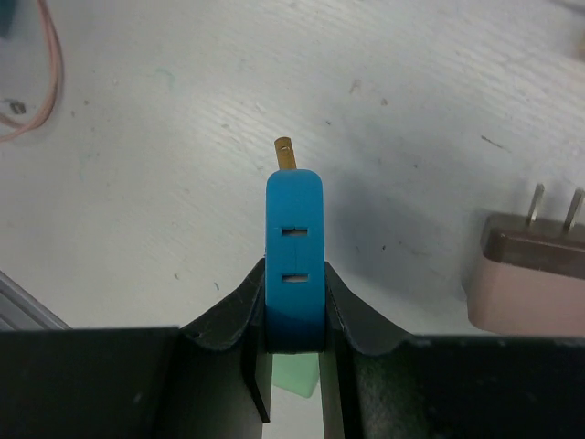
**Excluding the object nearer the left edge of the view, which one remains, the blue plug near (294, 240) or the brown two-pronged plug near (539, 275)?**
The brown two-pronged plug

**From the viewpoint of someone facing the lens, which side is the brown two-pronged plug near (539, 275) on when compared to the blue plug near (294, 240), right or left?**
Left

